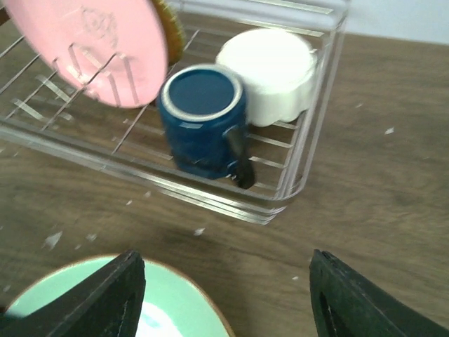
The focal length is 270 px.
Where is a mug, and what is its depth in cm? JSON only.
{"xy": [201, 101], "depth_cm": 24.1}
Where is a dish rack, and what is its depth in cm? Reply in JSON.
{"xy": [47, 117], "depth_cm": 39.1}
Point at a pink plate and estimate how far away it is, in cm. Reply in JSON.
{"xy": [77, 35], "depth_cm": 33.1}
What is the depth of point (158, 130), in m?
0.369
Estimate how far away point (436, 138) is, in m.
0.341
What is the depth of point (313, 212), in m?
0.301
